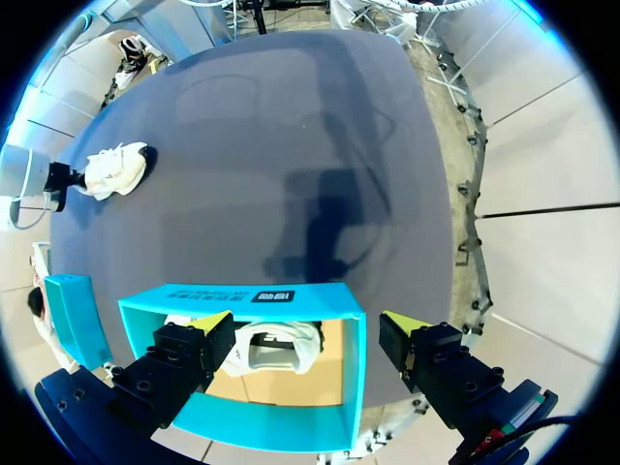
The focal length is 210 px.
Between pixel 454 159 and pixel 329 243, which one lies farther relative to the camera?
pixel 454 159

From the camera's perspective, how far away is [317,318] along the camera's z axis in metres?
0.206

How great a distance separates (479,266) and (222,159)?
1.609 metres

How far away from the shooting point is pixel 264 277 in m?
0.347

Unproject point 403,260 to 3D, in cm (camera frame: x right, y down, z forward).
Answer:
(17.2, 4.2, 34.2)

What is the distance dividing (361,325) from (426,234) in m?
0.238

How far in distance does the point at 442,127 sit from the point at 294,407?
169.5cm

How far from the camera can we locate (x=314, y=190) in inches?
13.58

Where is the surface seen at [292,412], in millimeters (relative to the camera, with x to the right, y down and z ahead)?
(-36, 378, 322)

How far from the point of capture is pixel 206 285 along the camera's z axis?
1.133 feet

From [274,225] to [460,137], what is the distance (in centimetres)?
157.5

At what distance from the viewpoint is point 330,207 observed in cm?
34.4

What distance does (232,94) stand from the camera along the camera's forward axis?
34.7 cm

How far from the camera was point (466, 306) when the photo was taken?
109.0 centimetres

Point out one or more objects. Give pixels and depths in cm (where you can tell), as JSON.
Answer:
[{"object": "teal shoebox", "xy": [242, 303], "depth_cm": 24.7}, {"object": "table sneaker", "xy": [116, 170]}]

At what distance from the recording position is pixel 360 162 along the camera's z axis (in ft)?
1.126

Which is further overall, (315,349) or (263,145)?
(263,145)

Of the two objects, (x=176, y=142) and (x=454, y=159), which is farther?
(x=454, y=159)
